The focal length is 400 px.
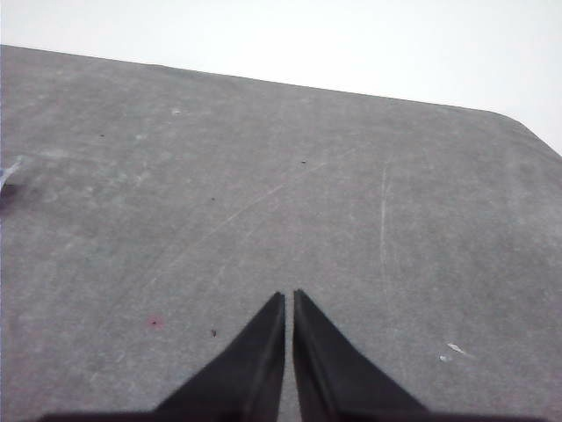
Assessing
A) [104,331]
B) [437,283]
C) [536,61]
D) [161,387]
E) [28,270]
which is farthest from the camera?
[536,61]

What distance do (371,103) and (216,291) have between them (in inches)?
19.24

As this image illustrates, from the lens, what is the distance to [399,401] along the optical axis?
6.9 centimetres

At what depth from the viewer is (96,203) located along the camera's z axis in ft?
1.114

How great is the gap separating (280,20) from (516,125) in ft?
1.387

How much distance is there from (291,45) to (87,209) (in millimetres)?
447

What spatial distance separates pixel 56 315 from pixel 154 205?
12.8 centimetres

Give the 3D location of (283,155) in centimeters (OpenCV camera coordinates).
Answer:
(-0.6, -6.4, 46.2)

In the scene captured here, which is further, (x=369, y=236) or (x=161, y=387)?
(x=369, y=236)

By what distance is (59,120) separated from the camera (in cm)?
46.1

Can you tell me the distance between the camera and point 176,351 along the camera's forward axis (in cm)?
23.3

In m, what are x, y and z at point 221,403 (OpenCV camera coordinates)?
(-0.011, 0.033, 0.068)

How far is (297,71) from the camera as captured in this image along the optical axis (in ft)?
2.193

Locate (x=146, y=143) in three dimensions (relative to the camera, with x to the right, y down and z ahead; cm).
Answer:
(-15.7, -7.3, 44.1)

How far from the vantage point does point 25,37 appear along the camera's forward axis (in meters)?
0.657

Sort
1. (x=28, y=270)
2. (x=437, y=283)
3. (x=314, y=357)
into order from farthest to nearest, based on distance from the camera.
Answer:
(x=437, y=283), (x=28, y=270), (x=314, y=357)

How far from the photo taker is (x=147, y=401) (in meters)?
0.207

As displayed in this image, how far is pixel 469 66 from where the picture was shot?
649mm

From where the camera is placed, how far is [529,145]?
0.593m

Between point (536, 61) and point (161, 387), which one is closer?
point (161, 387)

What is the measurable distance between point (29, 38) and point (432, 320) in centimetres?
74.5

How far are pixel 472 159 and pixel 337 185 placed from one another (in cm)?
21.8

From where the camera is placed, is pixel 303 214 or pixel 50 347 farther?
pixel 303 214
